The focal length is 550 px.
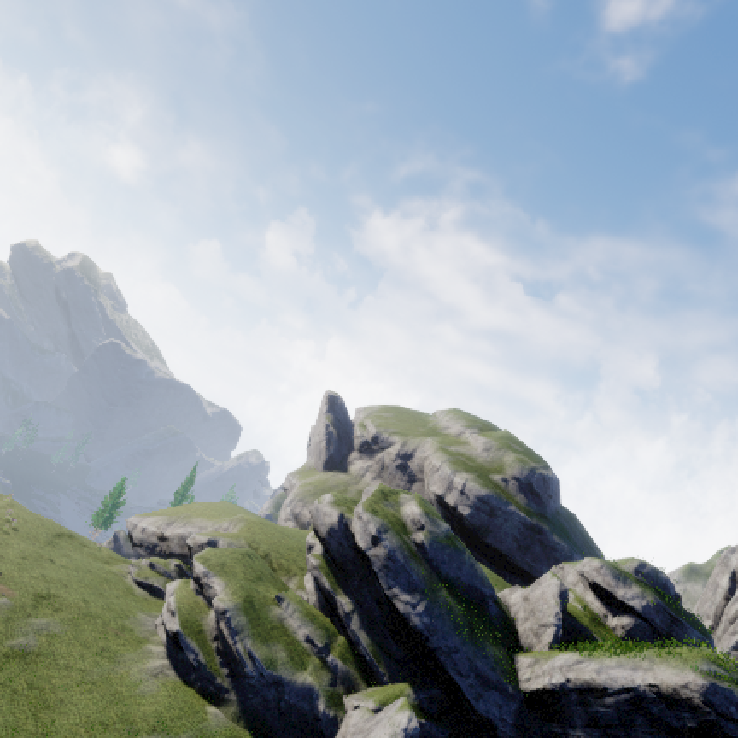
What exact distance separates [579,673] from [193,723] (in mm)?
20062

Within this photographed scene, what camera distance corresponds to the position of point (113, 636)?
3381 cm

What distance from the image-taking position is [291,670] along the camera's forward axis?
108ft

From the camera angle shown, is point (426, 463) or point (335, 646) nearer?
point (335, 646)

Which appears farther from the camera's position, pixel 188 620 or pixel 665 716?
pixel 188 620

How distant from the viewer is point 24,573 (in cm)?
3565

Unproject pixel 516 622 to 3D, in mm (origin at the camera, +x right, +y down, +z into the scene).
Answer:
(9470, 16592, 37923)

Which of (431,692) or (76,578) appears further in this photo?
(76,578)

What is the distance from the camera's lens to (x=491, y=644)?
33504 millimetres

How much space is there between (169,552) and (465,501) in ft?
98.0

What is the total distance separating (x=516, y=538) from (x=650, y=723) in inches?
1199

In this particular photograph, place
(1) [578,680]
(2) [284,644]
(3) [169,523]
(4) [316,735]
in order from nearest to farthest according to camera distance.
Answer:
1. (1) [578,680]
2. (4) [316,735]
3. (2) [284,644]
4. (3) [169,523]

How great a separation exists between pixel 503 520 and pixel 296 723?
104ft

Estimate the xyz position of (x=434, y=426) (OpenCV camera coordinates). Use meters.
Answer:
(8.87, 8.02, 78.50)

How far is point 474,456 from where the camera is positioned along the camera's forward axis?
67.2 meters

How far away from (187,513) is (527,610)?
1342 inches

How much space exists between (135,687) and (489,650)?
19816 mm

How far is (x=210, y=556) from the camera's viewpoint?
39.9 m

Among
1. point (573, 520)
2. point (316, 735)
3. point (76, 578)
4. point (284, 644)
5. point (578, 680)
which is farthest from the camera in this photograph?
point (573, 520)

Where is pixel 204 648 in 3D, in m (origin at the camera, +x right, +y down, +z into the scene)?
(-10.07, 16.79, 33.43)

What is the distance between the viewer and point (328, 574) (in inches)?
1544

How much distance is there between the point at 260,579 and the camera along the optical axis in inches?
1553

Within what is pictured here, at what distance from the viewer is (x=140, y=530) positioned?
2183 inches
